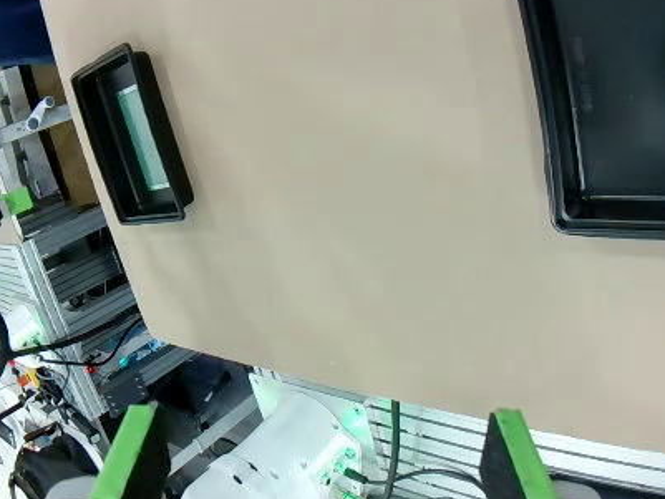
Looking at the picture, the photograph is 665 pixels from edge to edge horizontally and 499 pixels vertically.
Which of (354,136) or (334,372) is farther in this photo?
(334,372)

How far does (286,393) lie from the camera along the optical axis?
883mm

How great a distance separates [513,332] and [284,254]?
23.1 centimetres

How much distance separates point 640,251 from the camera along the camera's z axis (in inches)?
13.46

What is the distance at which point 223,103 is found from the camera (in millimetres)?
527

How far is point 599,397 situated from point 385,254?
0.204 metres

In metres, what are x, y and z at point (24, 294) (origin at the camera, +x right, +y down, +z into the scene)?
(-0.946, 0.136, 1.648)

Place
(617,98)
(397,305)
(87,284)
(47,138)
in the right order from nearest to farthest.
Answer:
(617,98)
(397,305)
(47,138)
(87,284)

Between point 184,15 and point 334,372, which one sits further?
point 334,372

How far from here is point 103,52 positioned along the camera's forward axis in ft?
2.026

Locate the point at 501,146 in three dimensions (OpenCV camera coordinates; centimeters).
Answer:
(11.2, -6.8, 37.7)

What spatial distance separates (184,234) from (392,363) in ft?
0.923

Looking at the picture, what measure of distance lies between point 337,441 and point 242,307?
0.303 metres

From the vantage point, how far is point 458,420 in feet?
2.295

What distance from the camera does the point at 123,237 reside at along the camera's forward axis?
29.64 inches

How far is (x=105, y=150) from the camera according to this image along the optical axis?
655mm

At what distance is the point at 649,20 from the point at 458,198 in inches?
7.26

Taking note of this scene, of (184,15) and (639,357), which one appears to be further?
(184,15)

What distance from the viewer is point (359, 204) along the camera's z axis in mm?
477

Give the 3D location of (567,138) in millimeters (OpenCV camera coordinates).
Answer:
(140, -66, 330)

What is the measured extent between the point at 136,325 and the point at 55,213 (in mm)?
575

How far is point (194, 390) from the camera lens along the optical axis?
2521 mm

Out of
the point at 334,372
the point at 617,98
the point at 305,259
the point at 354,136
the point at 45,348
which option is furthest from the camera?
the point at 45,348
